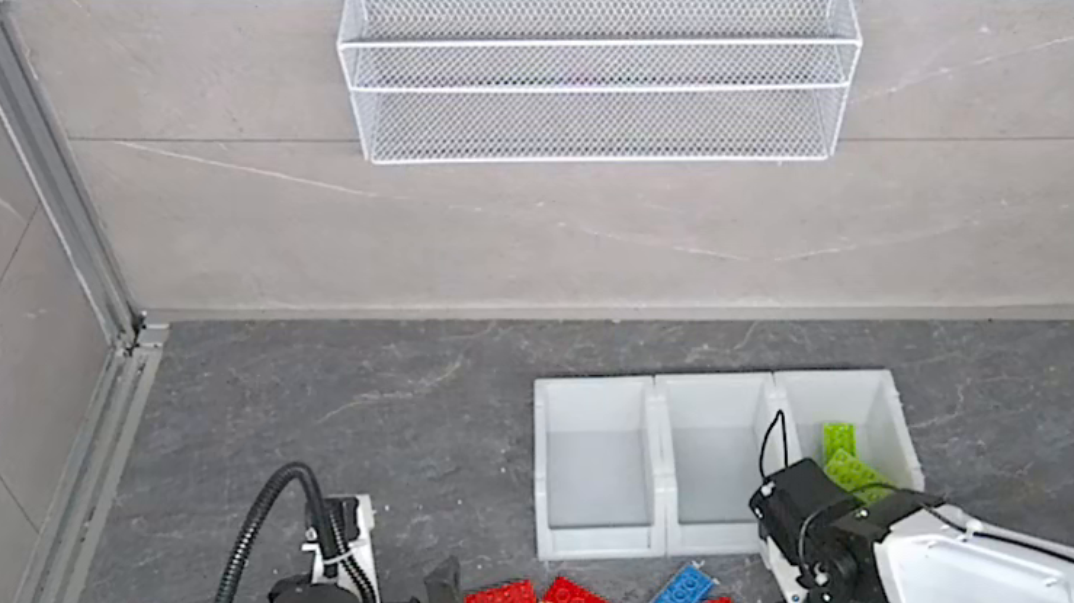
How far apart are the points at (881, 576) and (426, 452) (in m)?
0.56
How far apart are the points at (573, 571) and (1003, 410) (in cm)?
51.0
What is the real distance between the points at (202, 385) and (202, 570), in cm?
23.9
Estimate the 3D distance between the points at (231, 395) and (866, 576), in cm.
74.5
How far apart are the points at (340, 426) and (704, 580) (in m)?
0.42
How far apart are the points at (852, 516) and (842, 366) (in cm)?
48.8
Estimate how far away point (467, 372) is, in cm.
118.2
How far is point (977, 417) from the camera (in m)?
1.15
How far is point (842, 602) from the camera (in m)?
0.74
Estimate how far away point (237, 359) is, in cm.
119.8
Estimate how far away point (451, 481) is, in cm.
108.6
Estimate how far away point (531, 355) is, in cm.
120.0
